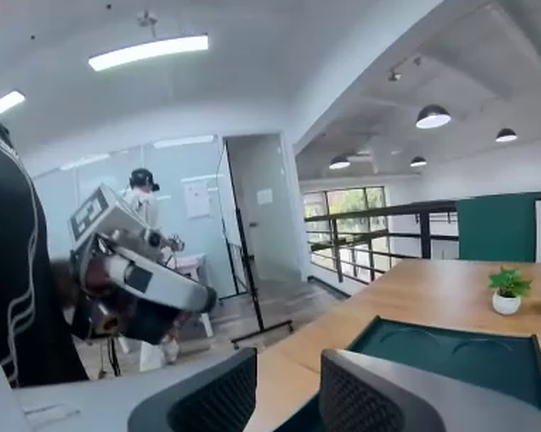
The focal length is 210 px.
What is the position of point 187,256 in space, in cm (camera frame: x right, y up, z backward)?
(-114.3, -52.7, -280.6)

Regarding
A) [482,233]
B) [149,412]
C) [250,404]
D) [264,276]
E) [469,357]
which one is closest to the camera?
[149,412]

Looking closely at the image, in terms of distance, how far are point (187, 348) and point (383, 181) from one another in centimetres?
584.3

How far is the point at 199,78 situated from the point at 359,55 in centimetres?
218.9

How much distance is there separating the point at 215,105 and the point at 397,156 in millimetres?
4446

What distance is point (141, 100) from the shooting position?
2.714 m

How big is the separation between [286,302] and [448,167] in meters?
5.223

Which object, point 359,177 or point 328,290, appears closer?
point 328,290

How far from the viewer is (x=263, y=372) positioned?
0.325 metres

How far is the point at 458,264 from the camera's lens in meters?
0.586

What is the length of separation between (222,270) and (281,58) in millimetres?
3054

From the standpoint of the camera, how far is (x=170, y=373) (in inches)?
2.35

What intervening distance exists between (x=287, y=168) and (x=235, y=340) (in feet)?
7.832

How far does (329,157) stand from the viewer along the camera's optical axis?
5.194 m

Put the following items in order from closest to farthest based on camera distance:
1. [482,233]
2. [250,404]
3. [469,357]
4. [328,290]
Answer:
1. [250,404]
2. [469,357]
3. [482,233]
4. [328,290]

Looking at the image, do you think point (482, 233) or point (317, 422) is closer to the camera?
point (317, 422)

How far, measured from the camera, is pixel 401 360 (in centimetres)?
19.4

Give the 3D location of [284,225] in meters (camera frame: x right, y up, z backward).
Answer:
(0.216, -0.139, -3.294)

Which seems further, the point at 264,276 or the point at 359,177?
the point at 359,177

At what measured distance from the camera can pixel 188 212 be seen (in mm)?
2870

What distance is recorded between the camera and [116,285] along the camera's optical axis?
181mm

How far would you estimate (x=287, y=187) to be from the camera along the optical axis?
3168mm

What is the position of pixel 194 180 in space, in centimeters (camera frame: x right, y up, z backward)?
(-105.1, 50.8, -291.9)
